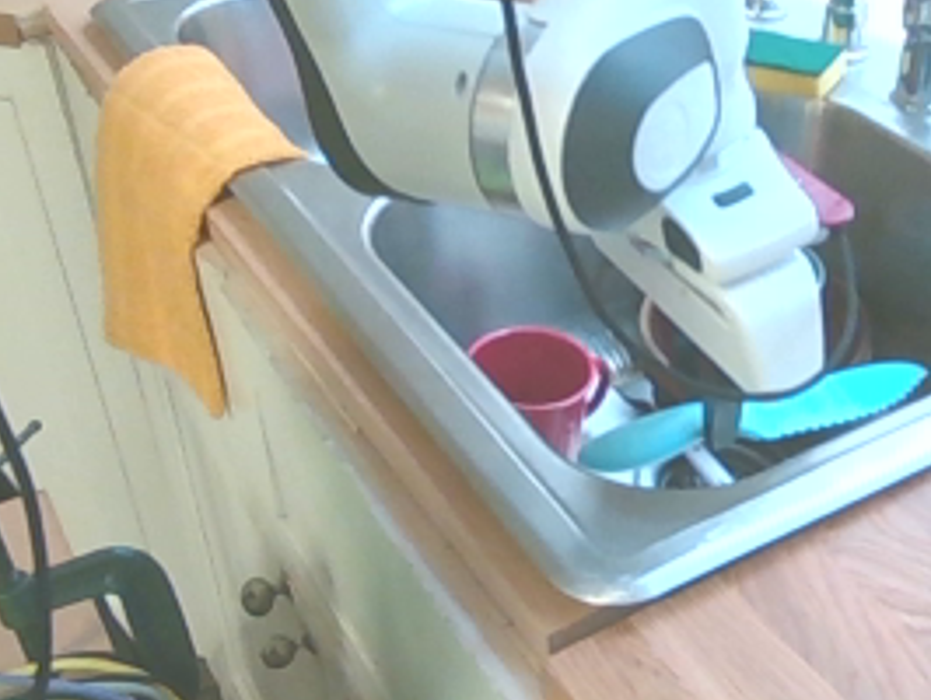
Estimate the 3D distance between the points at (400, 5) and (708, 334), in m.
0.236
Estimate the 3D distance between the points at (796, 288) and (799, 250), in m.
0.020
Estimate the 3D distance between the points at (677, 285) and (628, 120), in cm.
18.6
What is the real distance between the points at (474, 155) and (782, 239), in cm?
16.2
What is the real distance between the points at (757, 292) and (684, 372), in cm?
15.4
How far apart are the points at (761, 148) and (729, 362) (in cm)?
11.3
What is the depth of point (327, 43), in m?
0.606
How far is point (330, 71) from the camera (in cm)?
61.6
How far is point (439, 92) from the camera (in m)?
0.598
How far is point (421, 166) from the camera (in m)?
0.615
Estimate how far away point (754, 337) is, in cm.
68.0
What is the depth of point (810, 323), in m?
0.694
